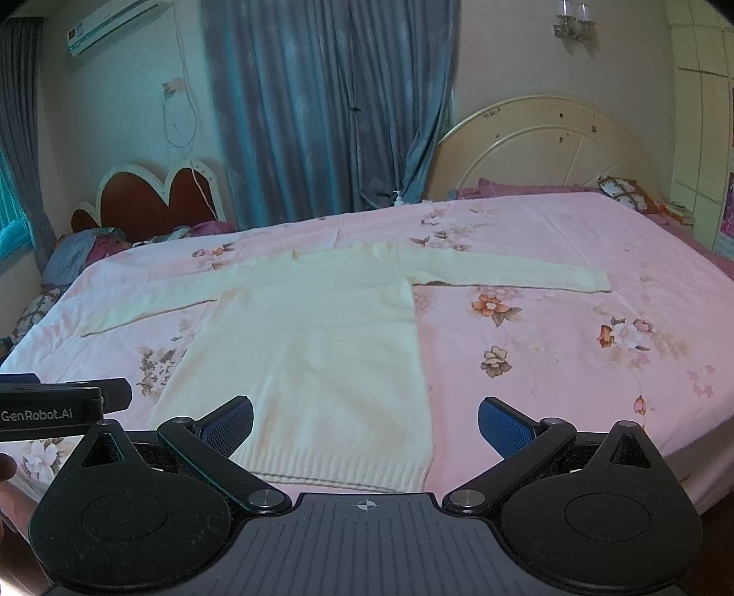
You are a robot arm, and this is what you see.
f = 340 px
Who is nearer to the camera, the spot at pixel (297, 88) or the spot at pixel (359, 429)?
spot at pixel (359, 429)
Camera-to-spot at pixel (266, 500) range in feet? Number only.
0.2
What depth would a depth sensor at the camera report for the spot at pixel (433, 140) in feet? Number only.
5.7
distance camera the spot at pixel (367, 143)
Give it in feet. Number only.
5.9
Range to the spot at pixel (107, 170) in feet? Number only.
5.8
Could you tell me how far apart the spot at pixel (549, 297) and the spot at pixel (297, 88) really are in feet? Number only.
5.9
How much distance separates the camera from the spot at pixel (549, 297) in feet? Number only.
1.6
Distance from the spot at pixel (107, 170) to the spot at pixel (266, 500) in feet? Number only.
9.0
